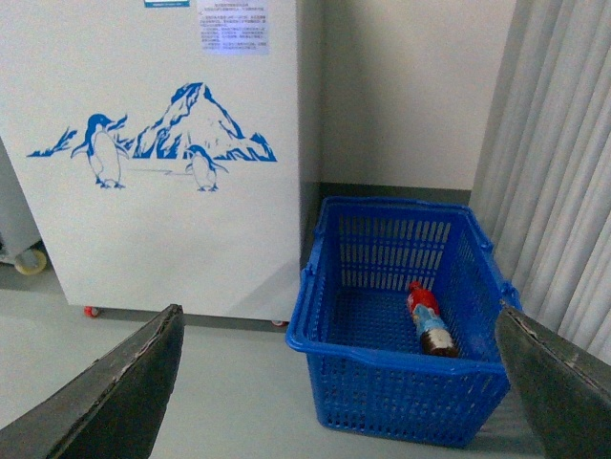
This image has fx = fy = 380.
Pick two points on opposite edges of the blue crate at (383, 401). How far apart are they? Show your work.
Real size ≈ 46.3 cm
Opposite edges: (385, 437), (423, 202)
Apparent size = √((423 - 385)² + (437 - 202)²) = 238 px
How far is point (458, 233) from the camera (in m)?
0.79
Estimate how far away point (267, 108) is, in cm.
56.9
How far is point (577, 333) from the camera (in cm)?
59.9
